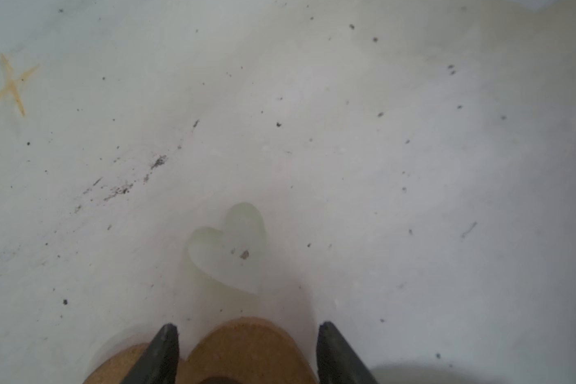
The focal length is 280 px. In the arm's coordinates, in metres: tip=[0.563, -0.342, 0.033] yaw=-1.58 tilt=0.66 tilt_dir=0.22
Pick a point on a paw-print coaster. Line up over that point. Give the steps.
Paw-print coaster: pixel (249, 366)
Spot straight below the gripper: (249, 336)
Error right in the image ≈ 0.000 m
Error up in the image ≈ -0.010 m
Image right, in the arm's axes = (cos(yaw), sin(yaw)) = (cos(-1.58), sin(-1.58)) = (-0.009, -1.000)
Image up, in the arm's axes = (-sin(yaw), cos(yaw)) = (1.000, -0.009)
Move = error right × image right + error up × image up = 0.000 × (-0.009, -1.000) + (-0.010) × (1.000, -0.009) = (-0.010, 0.000) m
Goal = tip + move = (0.563, -0.342) + (-0.010, 0.000) = (0.553, -0.342) m
Length of the move = √((-0.010)² + 0.000²) = 0.010 m
Already lined up (within 0.02 m)? 0.010 < 0.02, so yes
